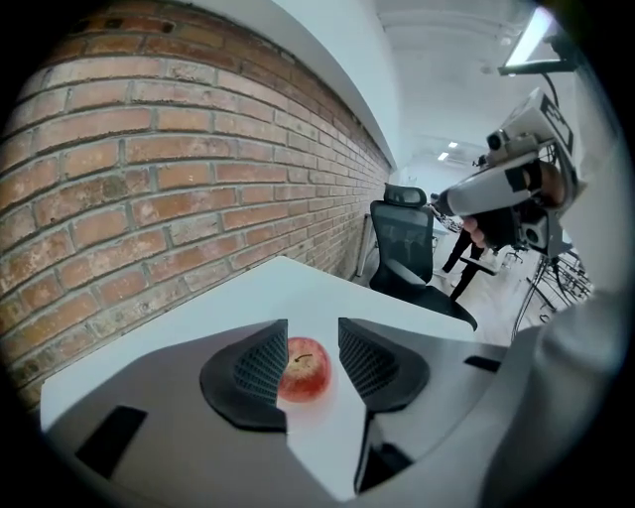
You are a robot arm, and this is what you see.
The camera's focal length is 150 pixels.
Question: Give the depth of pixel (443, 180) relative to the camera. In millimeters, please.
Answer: 2593 mm

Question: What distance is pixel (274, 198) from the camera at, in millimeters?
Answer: 438 mm

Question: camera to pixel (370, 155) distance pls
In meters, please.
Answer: 1.164 m

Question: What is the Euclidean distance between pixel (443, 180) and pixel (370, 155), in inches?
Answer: 113.2 in

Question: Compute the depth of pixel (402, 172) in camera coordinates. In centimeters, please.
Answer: 246.0 cm

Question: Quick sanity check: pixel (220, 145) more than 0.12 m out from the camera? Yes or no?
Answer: yes

